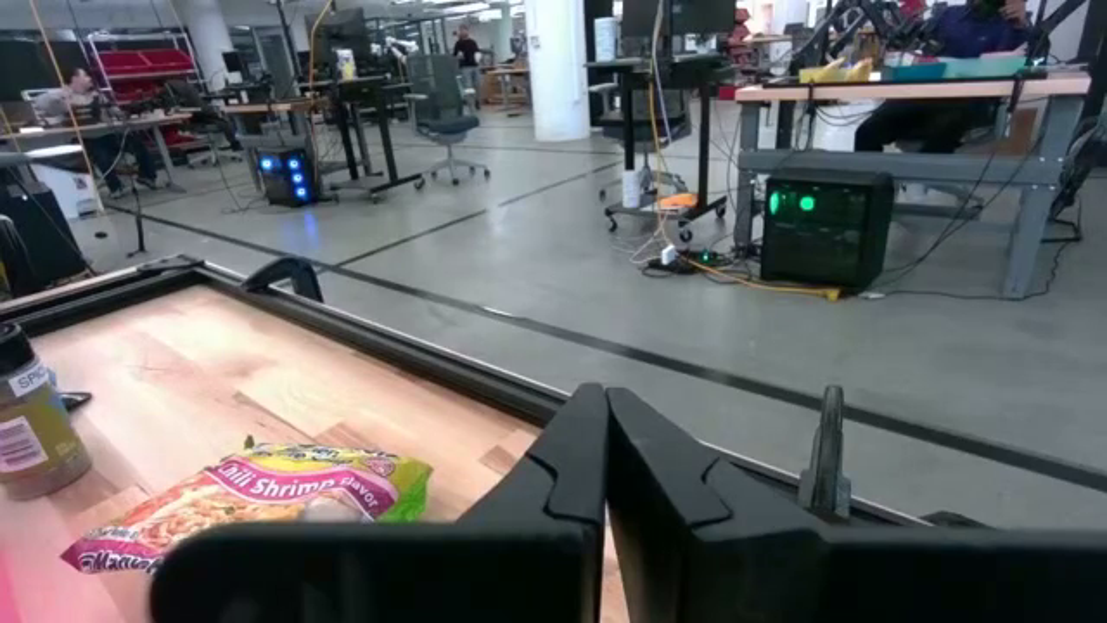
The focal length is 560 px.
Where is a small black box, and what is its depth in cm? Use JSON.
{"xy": [827, 206], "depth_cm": 255.1}
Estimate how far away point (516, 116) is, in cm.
713.7
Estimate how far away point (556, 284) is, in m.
2.991
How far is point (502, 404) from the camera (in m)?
0.412
